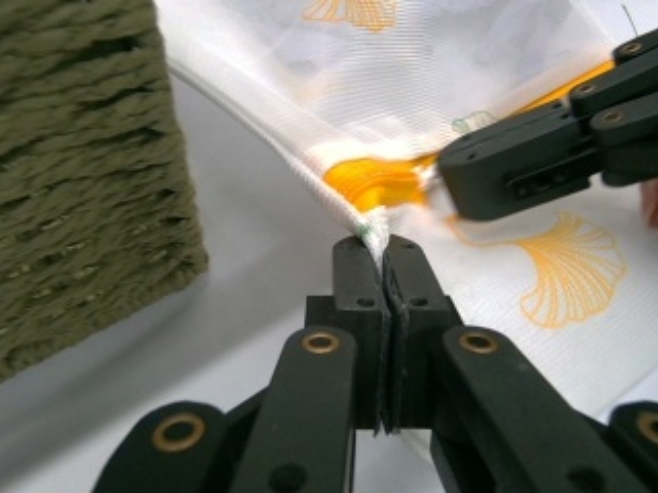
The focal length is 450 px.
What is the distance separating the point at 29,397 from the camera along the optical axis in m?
0.120

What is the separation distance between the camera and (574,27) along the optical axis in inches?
8.28

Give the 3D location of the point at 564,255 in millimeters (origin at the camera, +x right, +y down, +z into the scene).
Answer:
(86, 3, 162)

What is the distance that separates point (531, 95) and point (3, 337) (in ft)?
0.688

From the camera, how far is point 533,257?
16.1 centimetres

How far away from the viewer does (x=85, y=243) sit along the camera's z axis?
105 mm

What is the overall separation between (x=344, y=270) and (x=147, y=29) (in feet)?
0.176

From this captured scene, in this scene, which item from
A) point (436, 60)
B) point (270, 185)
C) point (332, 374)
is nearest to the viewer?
point (332, 374)

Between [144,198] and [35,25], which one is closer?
[35,25]

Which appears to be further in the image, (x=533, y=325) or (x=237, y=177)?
(x=237, y=177)

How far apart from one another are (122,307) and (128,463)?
0.092m

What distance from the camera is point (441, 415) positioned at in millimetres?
67

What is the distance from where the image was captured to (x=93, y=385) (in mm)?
124

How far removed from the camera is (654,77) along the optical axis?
0.124 m

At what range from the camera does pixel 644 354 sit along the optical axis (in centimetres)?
14.9

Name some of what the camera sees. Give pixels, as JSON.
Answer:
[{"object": "orange zipper", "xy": [375, 183]}]

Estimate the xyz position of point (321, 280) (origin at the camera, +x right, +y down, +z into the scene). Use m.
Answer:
(-0.002, 0.011, 0.151)

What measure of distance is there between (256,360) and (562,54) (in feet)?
0.635
